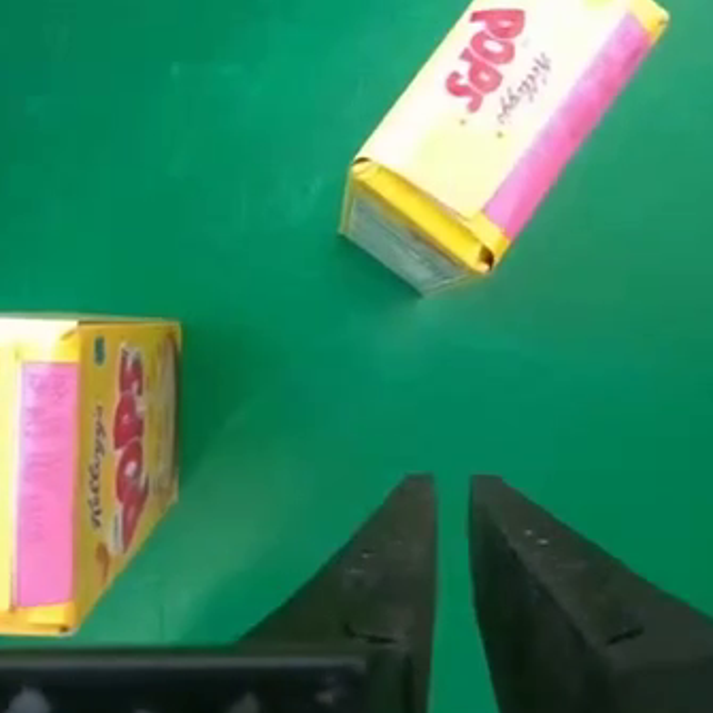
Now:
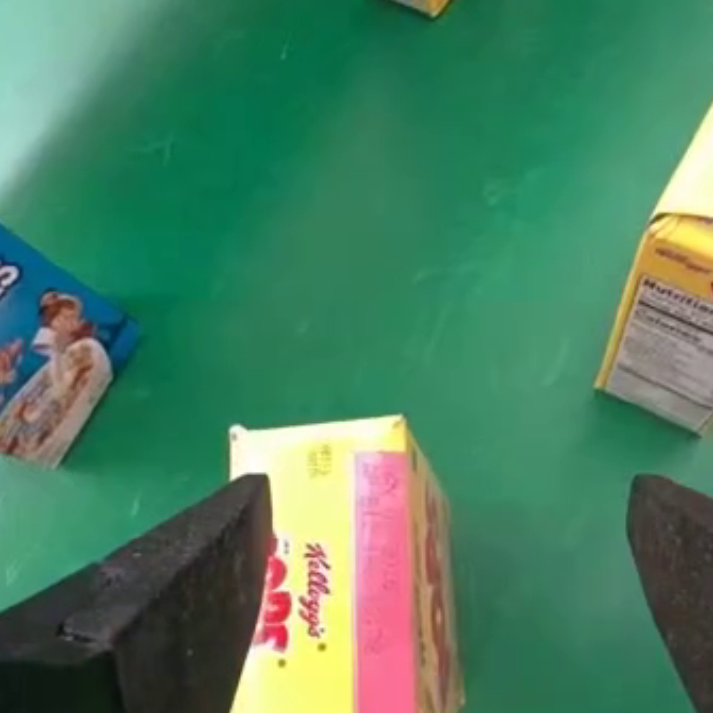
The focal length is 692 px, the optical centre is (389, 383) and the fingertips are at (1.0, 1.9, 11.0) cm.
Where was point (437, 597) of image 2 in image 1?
[132, 450]
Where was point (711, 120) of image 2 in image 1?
[440, 57]
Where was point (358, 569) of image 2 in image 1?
[19, 473]
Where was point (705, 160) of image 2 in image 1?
[417, 110]
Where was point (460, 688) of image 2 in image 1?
[171, 492]
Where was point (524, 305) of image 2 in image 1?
[285, 130]
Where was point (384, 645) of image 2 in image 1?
[43, 536]
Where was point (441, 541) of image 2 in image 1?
[154, 385]
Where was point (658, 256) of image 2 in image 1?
[362, 189]
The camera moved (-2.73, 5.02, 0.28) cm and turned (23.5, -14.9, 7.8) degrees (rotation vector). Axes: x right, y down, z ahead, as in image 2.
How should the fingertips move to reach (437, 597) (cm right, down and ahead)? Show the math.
Match in image 1: (132, 450)
Lens distortion: small
Corrected for the turn = (132, 450) rotated by (-23.5, 14.9, -7.8) degrees = (336, 780)
Shift in y = 780 − 597 = 183 px
Pixels from centre = 780 − 383 = 397 px
Depth = (focal length × move down − pixels from centre × move ahead) / shift = (692 × 5.02 − 397 × 0.28) / 183 = (3473.84 − 111.16) / 183 = 3362.68 / 183 = 18.4 cm
Right of the camera = (x − centre x) × depth / focal length = (437 − 389) × 18.4 / 692 = 1.3 cm
Down from the camera = (y − centre y) × depth / focal length = (597 − 383) × 18.4 / 692 = 5.7 cm
From the fingertips = (right, down, depth) − fingertips = (1.3, 5.7, 18.4) − (1.0, 1.9, 11.0) = (0.3, 3.8, 7.4) cm
Is that point where the fingertips would close? no
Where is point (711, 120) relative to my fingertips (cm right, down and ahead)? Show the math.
Match in image 1: (440, 57)
Lens distortion: small
Corrected for the turn = (440, 57) rotated by (-23.5, 14.9, -7.8) degrees = (591, 340)
Shift in y = 340 − 120 = 220 px
Pixels from centre = 340 − 383 = -43 px
Depth = (focal length × move down − pixels from centre × move ahead) / shift = (692 × 5.02 − (-43) × 0.28) / 220 = (3473.84 − (-12.04)) / 220 = 3485.88 / 220 = 15.8 cm
Right of the camera = (x − centre x) × depth / focal length = (711 − 389) × 15.8 / 692 = 7.4 cm
Down from the camera = (y − centre y) × depth / focal length = (120 − 383) × 15.8 / 692 = -6.0 cm
From the fingertips = (right, down, depth) − fingertips = (7.4, -6.0, 15.8) − (1.0, 1.9, 11.0) = (6.4, -7.9, 4.8) cm
Is that point where the fingertips would close? no
